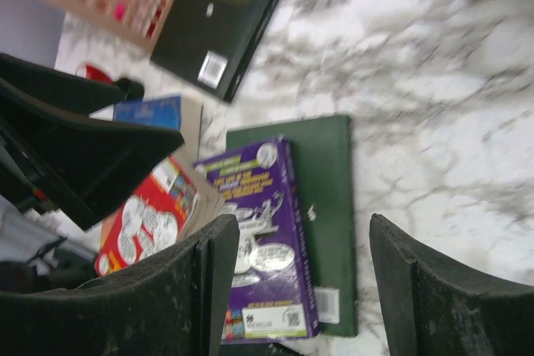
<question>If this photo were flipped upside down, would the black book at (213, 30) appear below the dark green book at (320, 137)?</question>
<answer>yes</answer>
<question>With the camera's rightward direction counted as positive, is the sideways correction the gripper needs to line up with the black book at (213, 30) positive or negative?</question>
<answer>negative</answer>
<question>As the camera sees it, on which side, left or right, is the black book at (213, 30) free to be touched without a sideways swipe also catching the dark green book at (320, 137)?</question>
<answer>left</answer>
